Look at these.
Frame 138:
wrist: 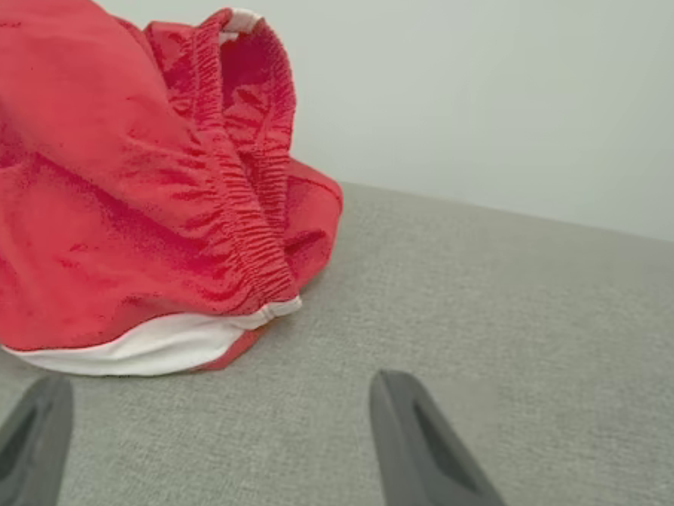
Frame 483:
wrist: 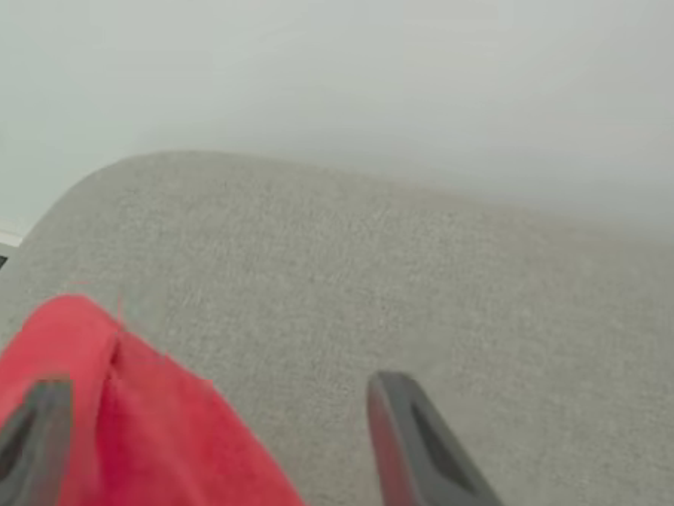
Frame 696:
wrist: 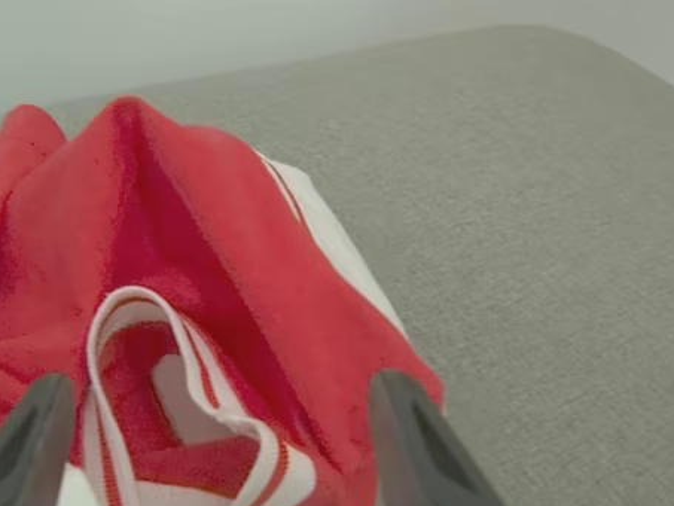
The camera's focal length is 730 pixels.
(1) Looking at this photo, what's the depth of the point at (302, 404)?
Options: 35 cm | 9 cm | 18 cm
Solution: 18 cm
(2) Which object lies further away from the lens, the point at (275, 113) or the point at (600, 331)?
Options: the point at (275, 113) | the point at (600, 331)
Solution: the point at (275, 113)
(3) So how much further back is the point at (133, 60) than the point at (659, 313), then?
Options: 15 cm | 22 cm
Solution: 22 cm
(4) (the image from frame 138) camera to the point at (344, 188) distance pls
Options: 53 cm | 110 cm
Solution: 53 cm
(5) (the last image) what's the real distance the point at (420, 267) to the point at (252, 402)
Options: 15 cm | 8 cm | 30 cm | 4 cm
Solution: 15 cm
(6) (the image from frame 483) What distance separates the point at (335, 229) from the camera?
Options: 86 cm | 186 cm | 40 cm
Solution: 40 cm
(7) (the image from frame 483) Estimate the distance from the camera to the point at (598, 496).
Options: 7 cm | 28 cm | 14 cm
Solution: 28 cm
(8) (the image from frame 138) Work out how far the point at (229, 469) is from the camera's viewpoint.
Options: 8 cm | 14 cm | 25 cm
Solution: 25 cm
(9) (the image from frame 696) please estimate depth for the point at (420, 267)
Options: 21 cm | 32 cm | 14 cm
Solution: 32 cm
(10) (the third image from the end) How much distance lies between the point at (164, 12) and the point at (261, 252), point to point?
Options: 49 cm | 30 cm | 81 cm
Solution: 49 cm
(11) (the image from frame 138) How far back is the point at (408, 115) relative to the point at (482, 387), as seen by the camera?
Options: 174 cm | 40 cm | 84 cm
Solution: 40 cm
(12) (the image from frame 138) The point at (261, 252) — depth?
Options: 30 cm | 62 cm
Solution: 30 cm
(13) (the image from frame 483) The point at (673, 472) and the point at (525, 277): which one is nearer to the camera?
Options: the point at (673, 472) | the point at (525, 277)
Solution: the point at (673, 472)
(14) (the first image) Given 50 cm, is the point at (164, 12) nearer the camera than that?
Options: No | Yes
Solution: No
